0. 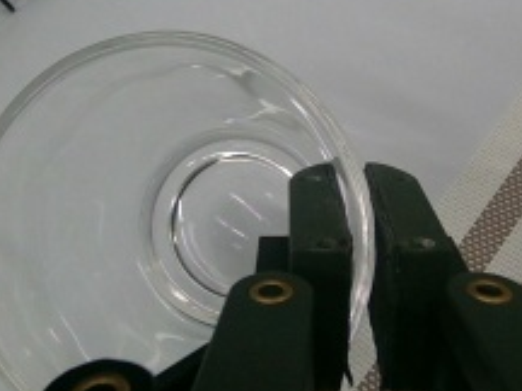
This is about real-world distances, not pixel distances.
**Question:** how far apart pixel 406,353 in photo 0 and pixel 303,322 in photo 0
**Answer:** 2.1 centimetres

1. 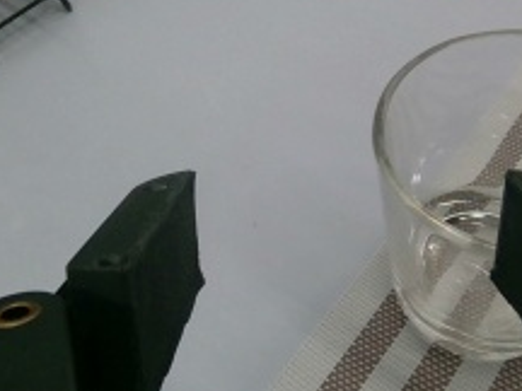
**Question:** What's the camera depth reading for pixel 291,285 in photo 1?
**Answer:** 20.5 centimetres

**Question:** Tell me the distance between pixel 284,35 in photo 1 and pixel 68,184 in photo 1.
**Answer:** 13.8 centimetres

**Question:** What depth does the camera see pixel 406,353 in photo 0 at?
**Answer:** 7.8 centimetres

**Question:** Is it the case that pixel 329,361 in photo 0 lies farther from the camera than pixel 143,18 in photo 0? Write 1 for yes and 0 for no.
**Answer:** 0

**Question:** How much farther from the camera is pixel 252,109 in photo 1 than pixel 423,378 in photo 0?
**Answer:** 18.4 centimetres

